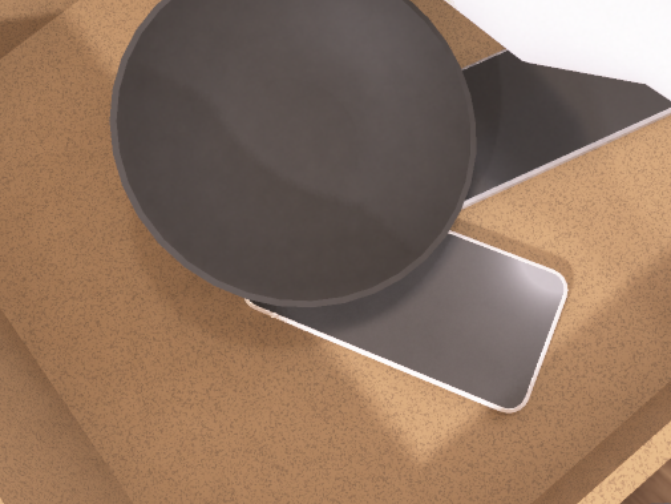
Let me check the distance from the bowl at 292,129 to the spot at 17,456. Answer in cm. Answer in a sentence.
The direct distance between the bowl at 292,129 and the spot at 17,456 works out to 20.3 cm.

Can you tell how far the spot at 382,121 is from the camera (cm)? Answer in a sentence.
From where the picture was taken, the spot at 382,121 is about 47.1 cm away.

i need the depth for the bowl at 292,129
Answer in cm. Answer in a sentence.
The camera is separated from the bowl at 292,129 by 46.4 cm.

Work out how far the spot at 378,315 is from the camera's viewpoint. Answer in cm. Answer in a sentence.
Along the camera's viewing axis, the spot at 378,315 is 45.2 cm out.

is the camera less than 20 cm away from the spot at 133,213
Nope

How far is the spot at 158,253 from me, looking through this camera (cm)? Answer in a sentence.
The spot at 158,253 lies at roughly 48.6 cm from the camera.

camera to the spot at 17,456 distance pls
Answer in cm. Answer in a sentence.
Along the camera's viewing axis, the spot at 17,456 is 38.6 cm out.

